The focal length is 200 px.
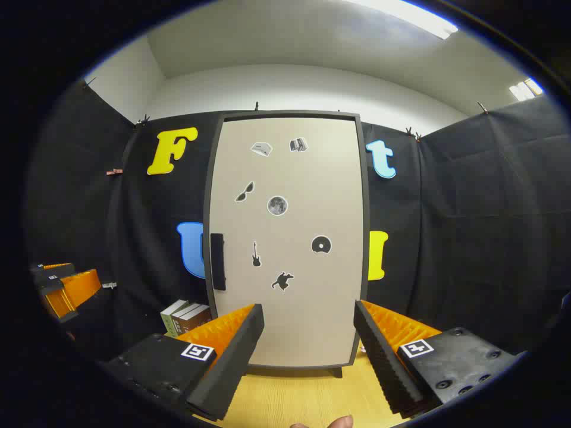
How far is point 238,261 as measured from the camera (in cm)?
40.3

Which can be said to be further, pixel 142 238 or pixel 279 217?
pixel 142 238

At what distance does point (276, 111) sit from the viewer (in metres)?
0.453

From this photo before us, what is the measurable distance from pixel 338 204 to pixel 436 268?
2.523ft

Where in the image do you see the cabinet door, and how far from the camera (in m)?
(286, 238), 0.407 m

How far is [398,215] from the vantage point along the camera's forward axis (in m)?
1.057

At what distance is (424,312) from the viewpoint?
2.218ft

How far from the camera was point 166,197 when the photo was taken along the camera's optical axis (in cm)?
83.7

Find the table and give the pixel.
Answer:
[292, 404]

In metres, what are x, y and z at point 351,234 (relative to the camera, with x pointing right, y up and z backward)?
(0.144, -0.051, -0.395)

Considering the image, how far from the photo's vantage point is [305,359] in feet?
1.193

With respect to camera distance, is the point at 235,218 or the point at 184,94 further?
the point at 184,94

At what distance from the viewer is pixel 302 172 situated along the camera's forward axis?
42.4 centimetres

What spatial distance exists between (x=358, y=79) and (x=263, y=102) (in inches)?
39.72

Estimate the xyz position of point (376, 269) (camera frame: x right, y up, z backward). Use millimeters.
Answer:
(557, -391, -1035)

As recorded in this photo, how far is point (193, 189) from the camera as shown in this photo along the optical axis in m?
0.853

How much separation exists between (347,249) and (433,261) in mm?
717

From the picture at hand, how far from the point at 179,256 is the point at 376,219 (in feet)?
3.714

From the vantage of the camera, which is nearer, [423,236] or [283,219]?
[283,219]
